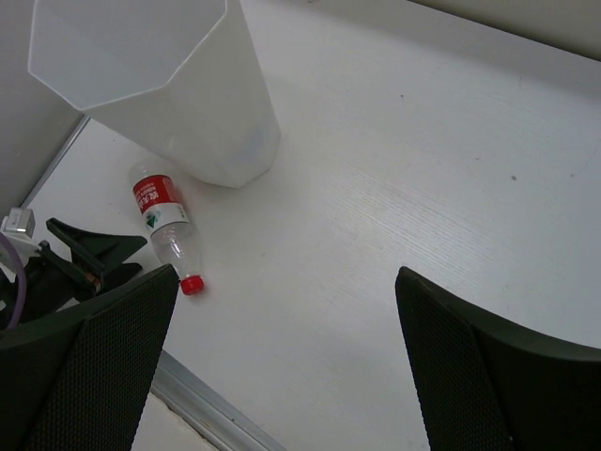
Query: Where's the red-labelled bottle relative to the claw, left or right?
Result: left
Query: Would the red cap remain out ahead of the end effector after it moves 4 inches forward? Write 1 for yes and 0 for no.
Result: 1
Query: need to line the fingers up with the red cap, which way, left or right?
Result: left
